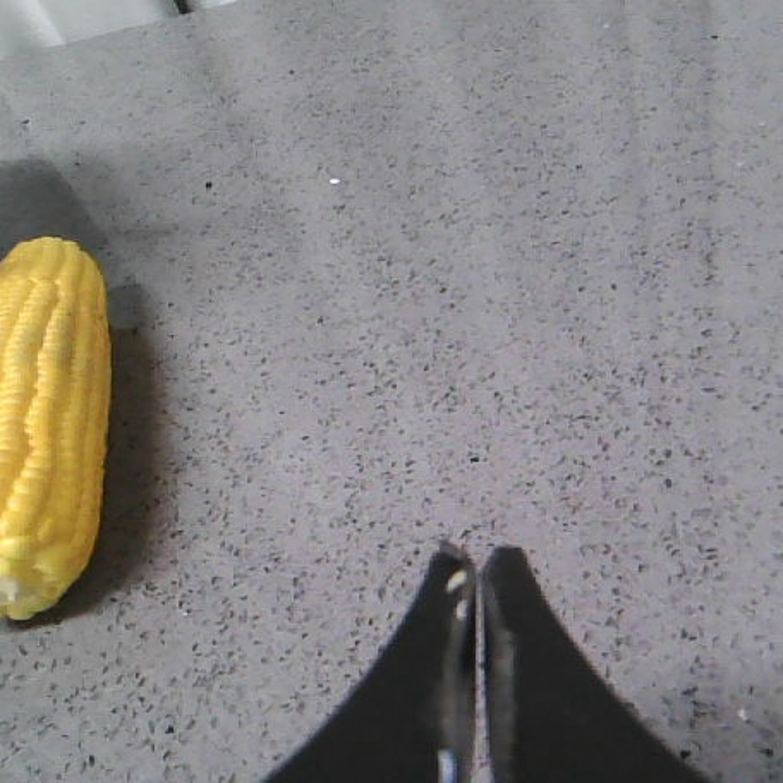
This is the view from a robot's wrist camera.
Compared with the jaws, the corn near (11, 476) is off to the left.
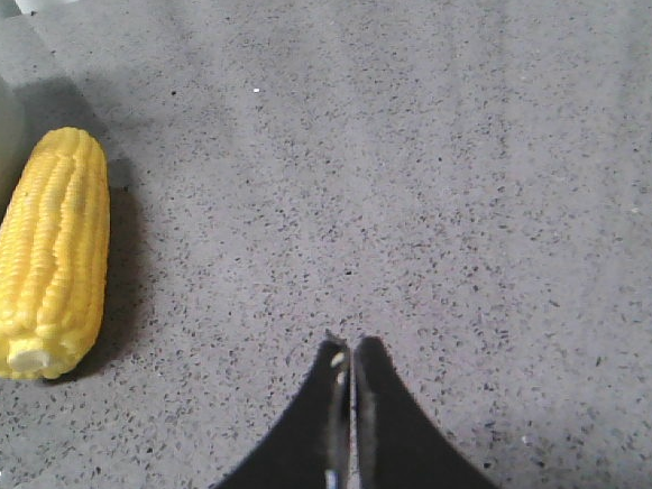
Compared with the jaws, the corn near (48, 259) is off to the left.
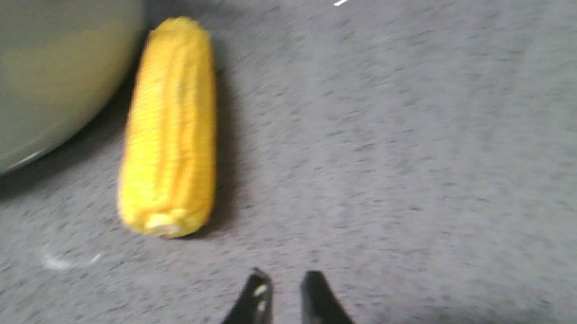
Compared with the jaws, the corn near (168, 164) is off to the left.
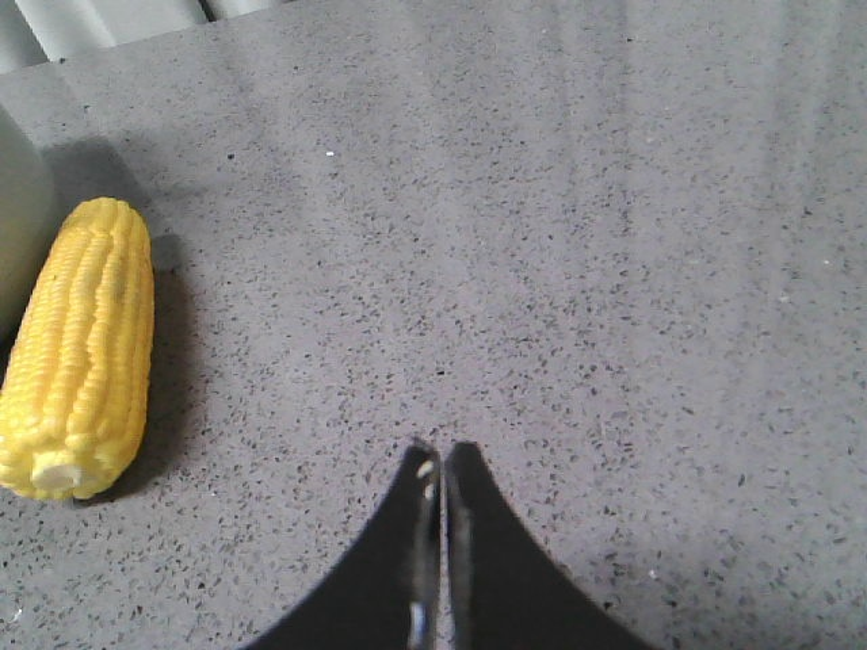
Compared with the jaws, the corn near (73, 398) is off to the left.
